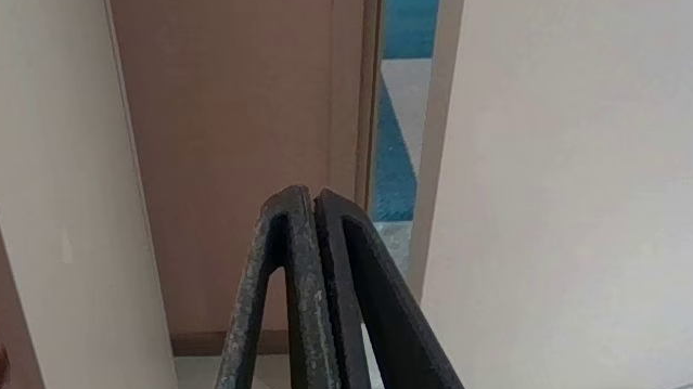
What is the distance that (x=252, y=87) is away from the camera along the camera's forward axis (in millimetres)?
837

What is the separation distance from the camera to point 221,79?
0.822m

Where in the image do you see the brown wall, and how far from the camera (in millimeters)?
(227, 55), 808 millimeters

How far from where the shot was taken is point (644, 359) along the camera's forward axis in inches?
38.06

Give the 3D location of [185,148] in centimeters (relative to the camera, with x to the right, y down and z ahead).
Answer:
(-20.1, -5.7, 86.1)

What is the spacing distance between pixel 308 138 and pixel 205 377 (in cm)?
40.5

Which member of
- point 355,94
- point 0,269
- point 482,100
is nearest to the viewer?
point 0,269

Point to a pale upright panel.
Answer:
(18, 163)

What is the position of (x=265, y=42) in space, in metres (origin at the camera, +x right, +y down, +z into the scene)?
(-0.097, -0.173, 0.811)

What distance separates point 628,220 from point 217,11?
1.605 feet

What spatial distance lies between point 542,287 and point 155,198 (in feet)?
1.558

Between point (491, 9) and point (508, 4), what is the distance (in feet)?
0.045

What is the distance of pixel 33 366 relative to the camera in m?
0.465

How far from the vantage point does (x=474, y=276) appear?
74.4cm

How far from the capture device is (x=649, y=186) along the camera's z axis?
2.502ft

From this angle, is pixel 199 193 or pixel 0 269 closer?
pixel 0 269

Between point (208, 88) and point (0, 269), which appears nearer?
point (0, 269)

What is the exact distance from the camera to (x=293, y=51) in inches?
32.45

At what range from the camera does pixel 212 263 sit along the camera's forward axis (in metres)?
0.978
